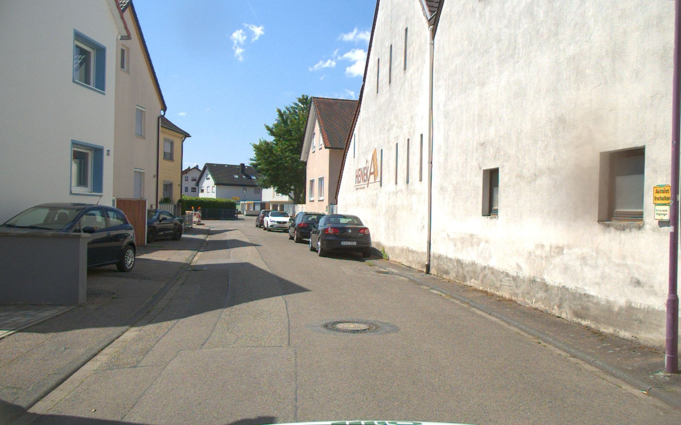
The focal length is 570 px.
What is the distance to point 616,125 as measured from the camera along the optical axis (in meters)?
7.61

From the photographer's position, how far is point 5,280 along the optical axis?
876 cm

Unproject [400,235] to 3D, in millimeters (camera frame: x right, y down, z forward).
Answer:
(1672, 758, 17412)

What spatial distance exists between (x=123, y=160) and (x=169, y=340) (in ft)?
70.3

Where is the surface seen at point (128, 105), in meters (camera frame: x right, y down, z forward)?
(-10.18, -4.63, 26.86)

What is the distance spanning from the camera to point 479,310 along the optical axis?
9691 millimetres

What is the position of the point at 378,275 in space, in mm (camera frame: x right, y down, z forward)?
(800, 1560, 14047)

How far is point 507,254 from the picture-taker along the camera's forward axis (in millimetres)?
10499

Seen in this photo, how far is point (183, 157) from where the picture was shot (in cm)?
4329

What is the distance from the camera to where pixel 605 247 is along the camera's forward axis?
7748 millimetres

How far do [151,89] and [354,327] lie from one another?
82.6ft

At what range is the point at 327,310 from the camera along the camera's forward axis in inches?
339

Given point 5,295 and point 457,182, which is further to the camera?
point 457,182

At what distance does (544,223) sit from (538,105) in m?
1.90

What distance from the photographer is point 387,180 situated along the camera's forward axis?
1914cm

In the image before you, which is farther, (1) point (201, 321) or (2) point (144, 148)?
(2) point (144, 148)

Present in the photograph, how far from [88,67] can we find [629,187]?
15.2 meters

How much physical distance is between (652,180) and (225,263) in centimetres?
1208

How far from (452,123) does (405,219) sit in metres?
4.30

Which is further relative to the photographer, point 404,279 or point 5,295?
point 404,279

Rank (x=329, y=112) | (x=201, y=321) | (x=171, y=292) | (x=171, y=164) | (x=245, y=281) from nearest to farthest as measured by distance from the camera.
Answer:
(x=201, y=321)
(x=171, y=292)
(x=245, y=281)
(x=329, y=112)
(x=171, y=164)

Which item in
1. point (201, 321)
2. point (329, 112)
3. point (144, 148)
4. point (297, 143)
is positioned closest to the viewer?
point (201, 321)

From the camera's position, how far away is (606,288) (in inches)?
304
